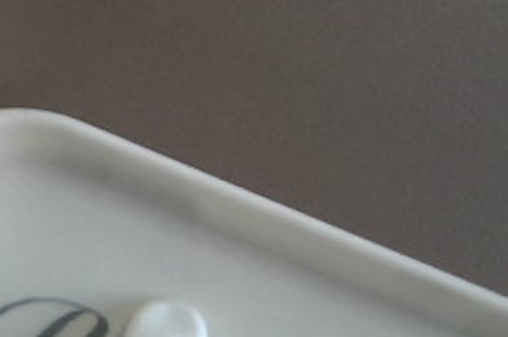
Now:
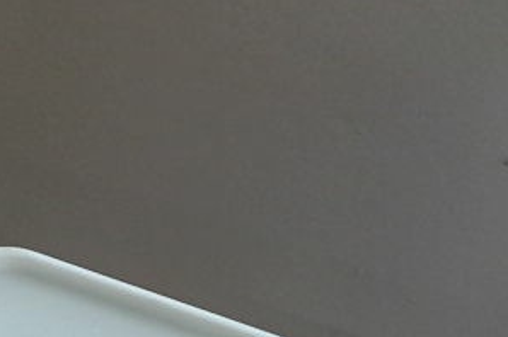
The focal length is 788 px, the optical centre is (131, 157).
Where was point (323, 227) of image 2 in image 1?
out of view
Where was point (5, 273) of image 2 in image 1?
[29, 159]
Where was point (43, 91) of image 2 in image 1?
out of view
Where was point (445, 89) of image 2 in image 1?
out of view
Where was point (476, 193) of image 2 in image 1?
out of view
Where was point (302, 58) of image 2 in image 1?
out of view
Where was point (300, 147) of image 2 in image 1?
out of view
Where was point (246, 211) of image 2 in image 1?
[453, 85]
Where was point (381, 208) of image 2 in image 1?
out of view
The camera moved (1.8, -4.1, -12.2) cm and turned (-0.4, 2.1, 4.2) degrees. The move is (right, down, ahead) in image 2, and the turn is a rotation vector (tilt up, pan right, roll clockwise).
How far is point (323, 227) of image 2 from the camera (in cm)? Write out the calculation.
Match in image 1: out of view, so can't triangulate
Depth by eye: about 28.8 cm
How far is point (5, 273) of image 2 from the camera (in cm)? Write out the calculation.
Match in image 1: (29, 159)
Lens distortion: small
Corrected for the turn = (29, 159) rotated by (0.4, -2.1, -4.2) degrees = (0, 162)
Disparity in y = 162 - 273 = -111 px
Pixels from centre = 162 - 157 = 5 px
Depth = (focal length * move down - pixels from centre * move ahead) / disparity = (788 * (-4.1) - 5 * (-12.2)) / (-111) = (-3230.8 - (-61)) / (-111) = -3169.8 / (-111) = 28.6 cm
